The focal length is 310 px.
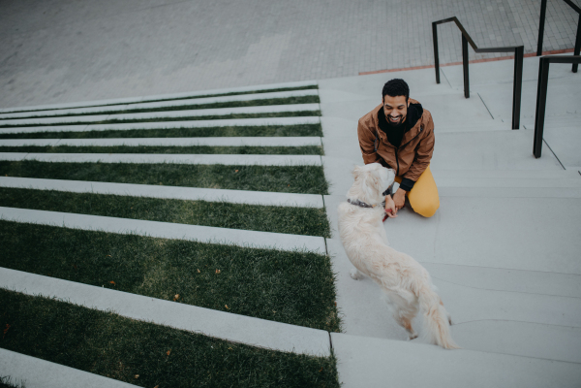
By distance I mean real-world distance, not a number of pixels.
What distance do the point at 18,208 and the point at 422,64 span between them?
8.58 meters

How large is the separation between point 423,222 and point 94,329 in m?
3.64

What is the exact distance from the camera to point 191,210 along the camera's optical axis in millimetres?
4250

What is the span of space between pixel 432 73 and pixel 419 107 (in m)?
4.11

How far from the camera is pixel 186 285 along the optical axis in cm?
334

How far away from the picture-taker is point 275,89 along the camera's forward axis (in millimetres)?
7531

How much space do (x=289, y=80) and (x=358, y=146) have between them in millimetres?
4276

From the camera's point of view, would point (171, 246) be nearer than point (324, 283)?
No

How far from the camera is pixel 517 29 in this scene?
7562 mm

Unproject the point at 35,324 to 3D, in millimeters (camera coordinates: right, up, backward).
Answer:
(-2588, -1321, -3145)

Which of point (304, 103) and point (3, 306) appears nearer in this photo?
point (3, 306)

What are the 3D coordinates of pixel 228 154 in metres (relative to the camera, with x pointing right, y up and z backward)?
(-1.05, 0.66, -5.23)

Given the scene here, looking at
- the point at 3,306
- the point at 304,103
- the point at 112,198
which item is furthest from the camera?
the point at 304,103

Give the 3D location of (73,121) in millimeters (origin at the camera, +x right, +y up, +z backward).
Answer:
(-5185, 1721, -7395)

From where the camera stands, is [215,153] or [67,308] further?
[215,153]

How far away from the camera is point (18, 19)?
16547 millimetres

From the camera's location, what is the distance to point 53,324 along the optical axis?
313cm

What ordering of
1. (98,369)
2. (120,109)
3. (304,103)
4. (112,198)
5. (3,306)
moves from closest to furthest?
(98,369)
(3,306)
(112,198)
(304,103)
(120,109)

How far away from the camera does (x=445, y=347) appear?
7.25 ft

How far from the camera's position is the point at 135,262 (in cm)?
367

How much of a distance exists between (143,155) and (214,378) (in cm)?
420

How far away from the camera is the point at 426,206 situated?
11.4 ft

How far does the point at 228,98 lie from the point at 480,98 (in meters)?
5.24
